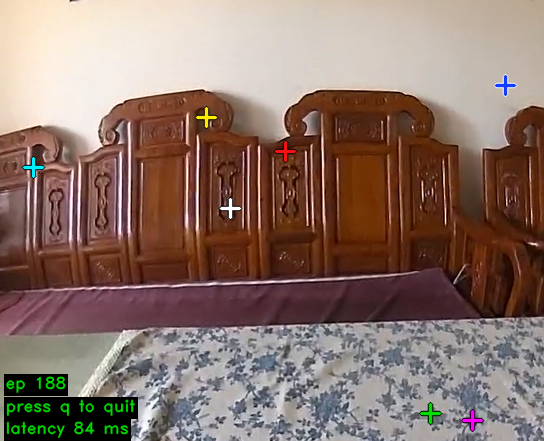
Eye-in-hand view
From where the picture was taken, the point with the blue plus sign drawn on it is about 1.49 m away.
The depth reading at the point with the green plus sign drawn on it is 0.59 m.
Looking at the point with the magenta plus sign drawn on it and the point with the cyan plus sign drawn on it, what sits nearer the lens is the point with the magenta plus sign drawn on it.
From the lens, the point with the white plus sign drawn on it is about 1.59 m away.
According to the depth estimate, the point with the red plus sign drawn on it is 1.58 m from the camera.
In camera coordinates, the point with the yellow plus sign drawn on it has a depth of 1.60 m.
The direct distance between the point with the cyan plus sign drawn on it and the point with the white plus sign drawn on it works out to 0.87 m.
